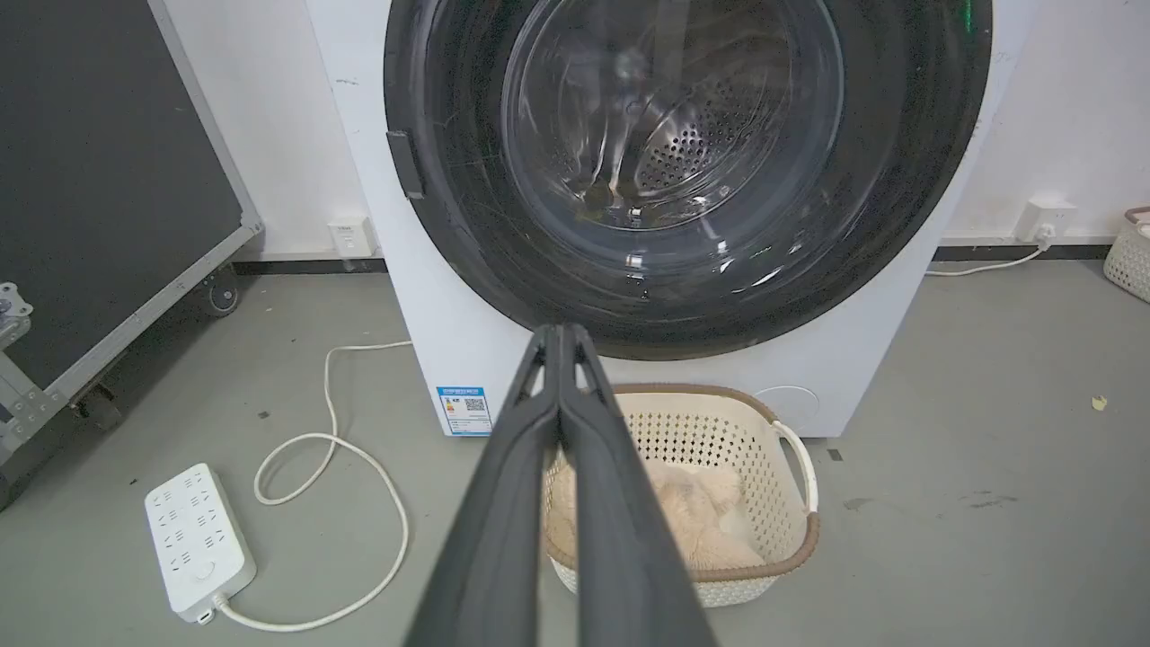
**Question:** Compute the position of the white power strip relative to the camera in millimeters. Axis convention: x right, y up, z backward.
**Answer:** -503, -320, -573

